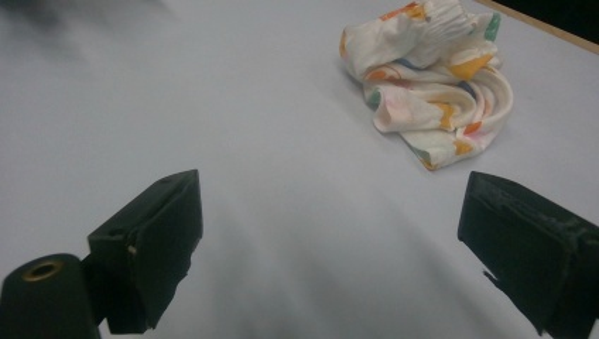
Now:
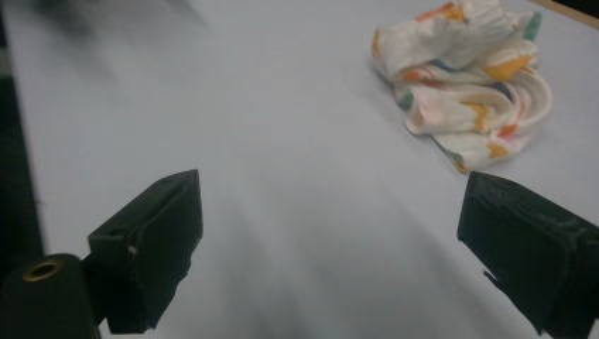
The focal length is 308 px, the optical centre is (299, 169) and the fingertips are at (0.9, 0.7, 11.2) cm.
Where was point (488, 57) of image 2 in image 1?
[451, 56]
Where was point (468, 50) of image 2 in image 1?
[431, 48]
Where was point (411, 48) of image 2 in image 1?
[377, 47]
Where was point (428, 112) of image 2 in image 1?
[395, 110]
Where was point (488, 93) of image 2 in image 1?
[453, 92]
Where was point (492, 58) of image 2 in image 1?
[455, 57]
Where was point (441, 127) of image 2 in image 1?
[408, 125]
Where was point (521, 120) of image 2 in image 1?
[485, 118]
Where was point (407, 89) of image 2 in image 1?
[375, 88]
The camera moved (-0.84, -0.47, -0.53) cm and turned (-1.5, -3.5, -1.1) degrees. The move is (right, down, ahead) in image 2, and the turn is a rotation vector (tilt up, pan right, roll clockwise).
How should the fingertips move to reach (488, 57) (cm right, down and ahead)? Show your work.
In image 1: (451, 56)
Lens distortion: small
With the camera's turn undone = (451, 56) rotated by (1.5, 3.5, 1.1) degrees = (479, 46)
Shift in y = 46 - 57 = -11 px
Pixels from centre = 46 - 169 = -123 px
Depth = (focal length * move down - pixels from centre * move ahead) / shift = (308 * (-0.47) - (-123) * (-0.53)) / (-11) = (-144.76 - 65.19) / (-11) = -209.95 / (-11) = 19.1 cm
Right of the camera = (x - centre x) * depth / focal length = (488 - 299) * 19.1 / 308 = 11.7 cm
Down from the camera = (y - centre y) * depth / focal length = (57 - 169) * 19.1 / 308 = -6.9 cm
From the fingertips = (right, down, depth) - fingertips = (11.7, -6.9, 19.1) - (0.9, 0.7, 11.2) = (10.8, -7.6, 7.9) cm
Between the fingers? no
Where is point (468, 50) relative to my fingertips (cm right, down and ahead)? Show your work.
In image 1: (431, 48)
Lens distortion: small
With the camera's turn undone = (431, 48) rotated by (1.5, 3.5, 1.1) degrees = (458, 38)
Shift in y = 38 - 50 = -12 px
Pixels from centre = 38 - 169 = -131 px
Depth = (focal length * move down - pixels from centre * move ahead) / shift = (308 * (-0.47) - (-131) * (-0.53)) / (-12) = (-144.76 - 69.43) / (-12) = -214.19 / (-12) = 17.8 cm
Right of the camera = (x - centre x) * depth / focal length = (468 - 299) * 17.8 / 308 = 9.8 cm
Down from the camera = (y - centre y) * depth / focal length = (50 - 169) * 17.8 / 308 = -6.9 cm
From the fingertips = (right, down, depth) - fingertips = (9.8, -6.9, 17.8) - (0.9, 0.7, 11.2) = (8.9, -7.6, 6.6) cm
Between the fingers? no
